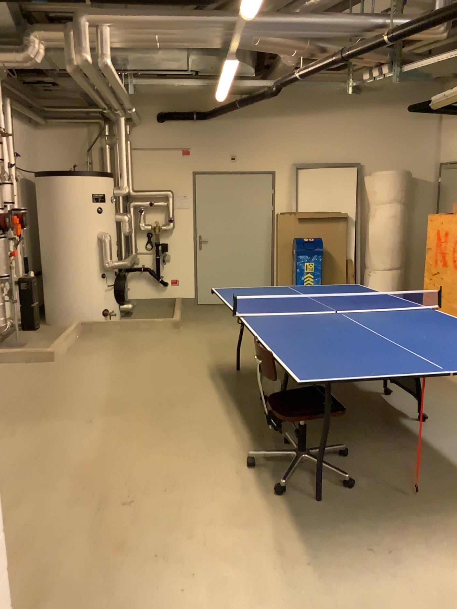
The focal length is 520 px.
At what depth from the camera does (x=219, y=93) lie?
4.91 m

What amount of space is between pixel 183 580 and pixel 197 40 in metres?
4.23

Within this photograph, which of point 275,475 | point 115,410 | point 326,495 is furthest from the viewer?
point 115,410

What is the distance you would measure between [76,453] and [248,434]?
112cm

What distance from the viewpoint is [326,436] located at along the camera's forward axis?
350 centimetres

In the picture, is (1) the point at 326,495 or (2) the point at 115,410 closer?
(1) the point at 326,495

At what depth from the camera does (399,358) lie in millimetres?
2698

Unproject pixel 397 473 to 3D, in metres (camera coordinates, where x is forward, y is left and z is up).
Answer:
(3.01, -0.97, -0.97)

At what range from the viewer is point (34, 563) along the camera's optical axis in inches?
89.9

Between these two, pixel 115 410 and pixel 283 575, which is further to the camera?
pixel 115 410

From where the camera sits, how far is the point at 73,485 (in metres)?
2.89

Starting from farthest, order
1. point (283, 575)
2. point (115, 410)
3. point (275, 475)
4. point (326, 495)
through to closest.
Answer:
point (115, 410)
point (275, 475)
point (326, 495)
point (283, 575)

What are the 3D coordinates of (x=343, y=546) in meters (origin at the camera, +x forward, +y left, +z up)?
(2.39, -0.53, -1.10)

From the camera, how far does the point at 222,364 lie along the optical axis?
4963 mm

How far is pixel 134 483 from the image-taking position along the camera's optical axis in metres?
2.92

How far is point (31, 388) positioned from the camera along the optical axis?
4364mm

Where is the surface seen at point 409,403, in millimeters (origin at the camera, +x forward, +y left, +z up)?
(3928, -1366, -742)

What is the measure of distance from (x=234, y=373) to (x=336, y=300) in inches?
51.6

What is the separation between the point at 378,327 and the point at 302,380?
1.08m

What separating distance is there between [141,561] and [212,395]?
1961mm

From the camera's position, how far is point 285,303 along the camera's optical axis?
376 centimetres

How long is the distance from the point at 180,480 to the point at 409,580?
1293 mm

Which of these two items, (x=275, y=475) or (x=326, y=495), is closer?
(x=326, y=495)
